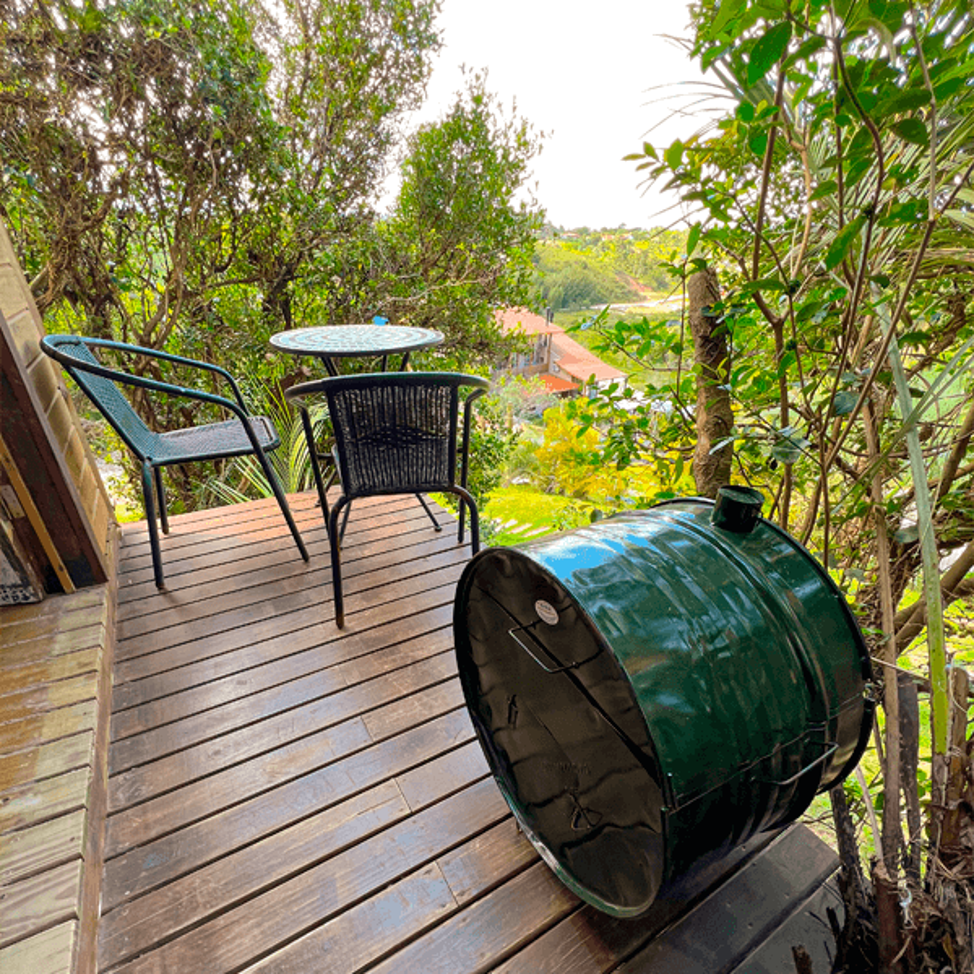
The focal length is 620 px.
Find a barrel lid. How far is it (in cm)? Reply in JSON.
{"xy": [562, 731], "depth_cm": 97.9}
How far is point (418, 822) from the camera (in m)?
1.204
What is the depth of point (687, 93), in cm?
94.9
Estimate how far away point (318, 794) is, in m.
1.252
